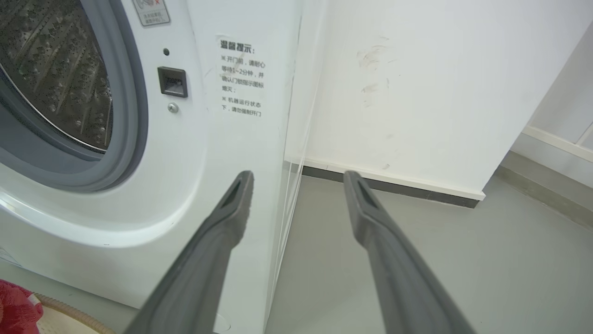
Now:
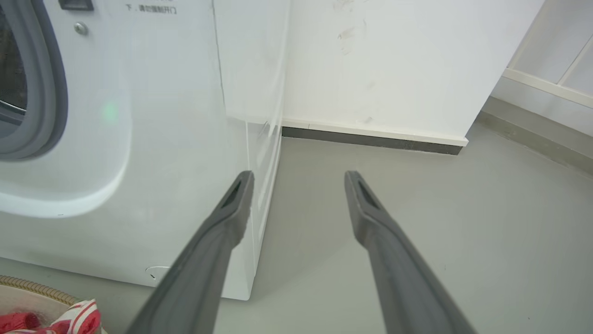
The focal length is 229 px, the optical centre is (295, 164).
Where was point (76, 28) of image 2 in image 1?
[169, 107]
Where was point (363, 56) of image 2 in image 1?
[385, 109]
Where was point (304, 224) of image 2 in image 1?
[318, 266]
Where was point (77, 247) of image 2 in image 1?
[113, 270]
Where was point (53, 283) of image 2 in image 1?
[76, 299]
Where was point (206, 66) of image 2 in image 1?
[273, 150]
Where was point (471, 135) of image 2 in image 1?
[489, 189]
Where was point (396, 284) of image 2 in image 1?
on the gripper
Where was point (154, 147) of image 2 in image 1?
[213, 200]
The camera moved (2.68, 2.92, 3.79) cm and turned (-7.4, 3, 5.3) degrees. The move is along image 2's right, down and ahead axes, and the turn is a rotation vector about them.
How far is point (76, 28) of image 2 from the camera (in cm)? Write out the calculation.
In image 1: (169, 107)
Lens distortion: too large to triangulate
Depth ≈ 15.1 cm
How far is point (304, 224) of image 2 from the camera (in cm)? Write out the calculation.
In image 1: (318, 266)
Lens distortion: small
Without the rotation = (318, 266) rotated by (7.4, -3, -5.3) degrees = (313, 230)
Disparity in x = 313 - 304 = 9 px, too small to triangulate
Depth ≈ 59.8 cm
